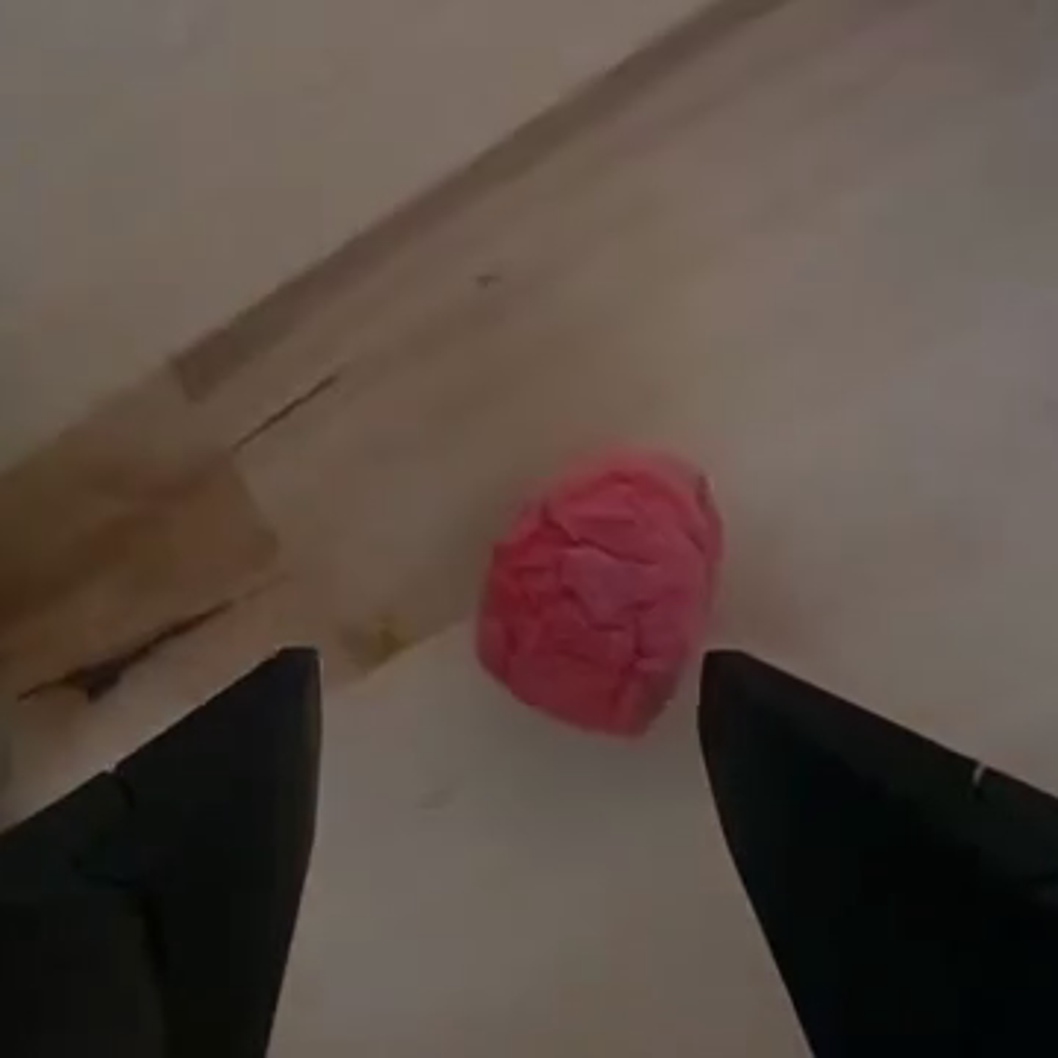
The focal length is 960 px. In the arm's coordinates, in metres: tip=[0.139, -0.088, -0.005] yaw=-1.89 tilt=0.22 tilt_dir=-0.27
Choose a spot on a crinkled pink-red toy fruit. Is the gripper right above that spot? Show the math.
Crinkled pink-red toy fruit: pixel (598, 592)
Where the gripper would land: (510, 701)
Offset right in the picture ≈ 0.010 m
Offset up in the picture ≈ 0.013 m
Picture right, in the arm's axes = (cos(yaw), sin(yaw)) = (cos(-1.89), sin(-1.89)) = (-0.314, -0.949)
Picture up, in the arm's axes = (-sin(yaw), cos(yaw)) = (0.949, -0.314)
Move = offset right · picture right + offset up · picture up = 0.010 · (-0.314, -0.949) + 0.013 · (0.949, -0.314) = (0.009, -0.014) m
Goal = tip + move = (0.139, -0.088) + (0.009, -0.014) = (0.148, -0.102) m
Length of the move = √(0.009² + (-0.014)²) = 0.017 m
Lined up (within 0.02 m)? 0.017 < 0.02, so yes
